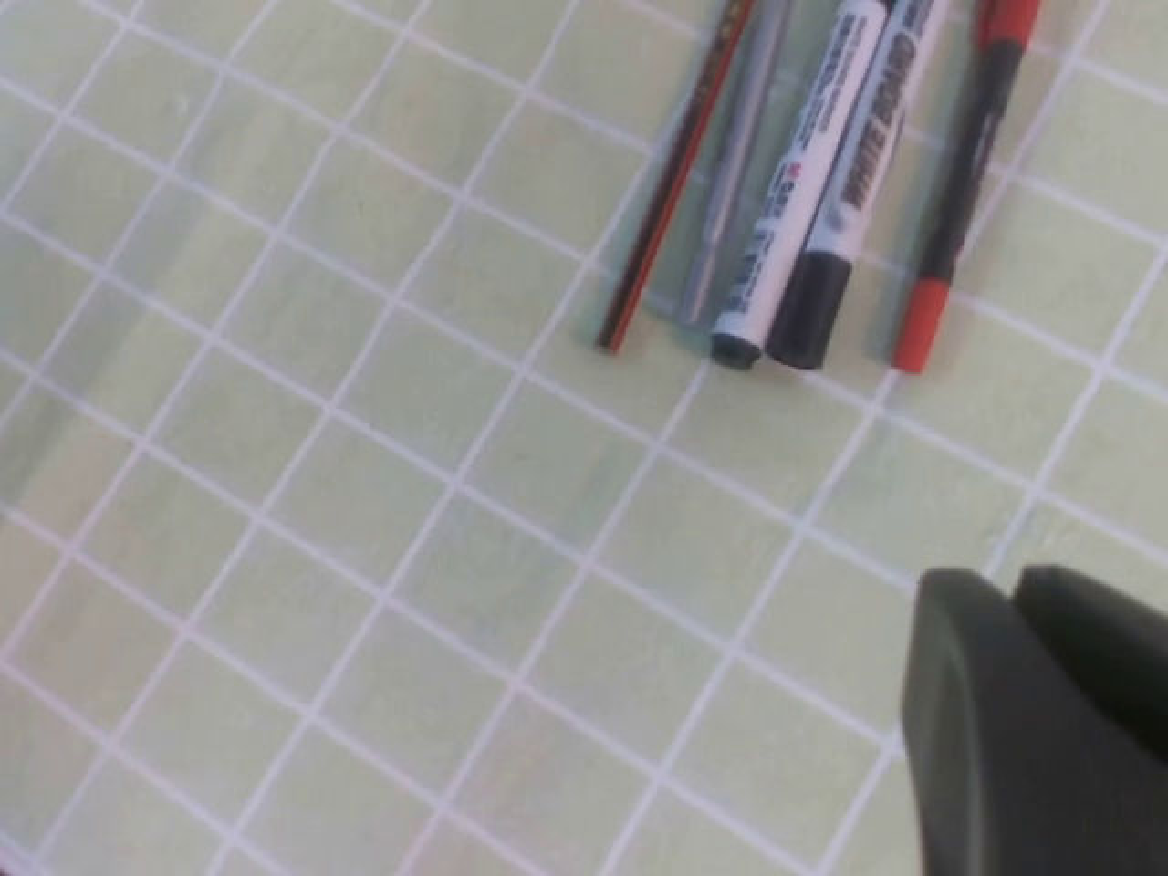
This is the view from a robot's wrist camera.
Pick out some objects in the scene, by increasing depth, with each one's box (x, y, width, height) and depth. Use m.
1. whiteboard marker: [766, 0, 185, 370]; 0.321 m
2. whiteboard marker: [712, 0, 193, 370]; 0.328 m
3. black and red pen: [892, 0, 148, 374]; 0.331 m
4. dark red pencil: [595, 0, 159, 354]; 0.340 m
5. gray pencil: [675, 0, 119, 327]; 0.342 m

